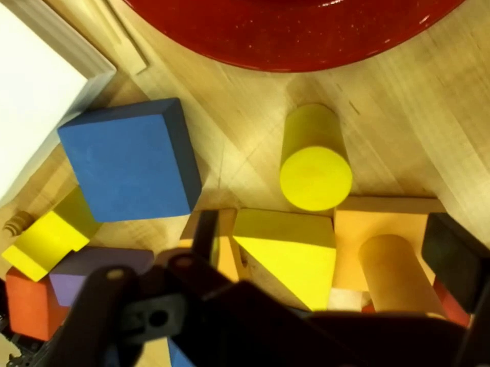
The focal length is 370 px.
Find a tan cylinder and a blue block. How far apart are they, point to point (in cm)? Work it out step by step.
Tan cylinder: pixel (402, 292), depth ≈ 22.2 cm
Blue block: pixel (125, 141), depth ≈ 24.0 cm
Difference in the image plane ≈ 19.4 cm
Depth difference = 24.0 - 22.2 = 1.8 cm
Distance = √(difference in the image plane² + depth difference²) = √(19.4² + 1.8²) = 19.5 cm
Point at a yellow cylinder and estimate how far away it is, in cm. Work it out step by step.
Pixel: (316, 169)
Opposite edges: (280, 165), (345, 149)
Apparent span = √((345 - 280)² + (165 - 149)²) = 67 px
Real span ≈ 3.6 cm
Depth = focal length × real span / apparent span = 370 × 3.6 / 67 = 19.9 cm
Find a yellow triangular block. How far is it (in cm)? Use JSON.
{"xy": [286, 238], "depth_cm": 26.5}
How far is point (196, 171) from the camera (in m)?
0.283
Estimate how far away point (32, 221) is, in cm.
32.9
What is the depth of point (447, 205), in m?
0.277
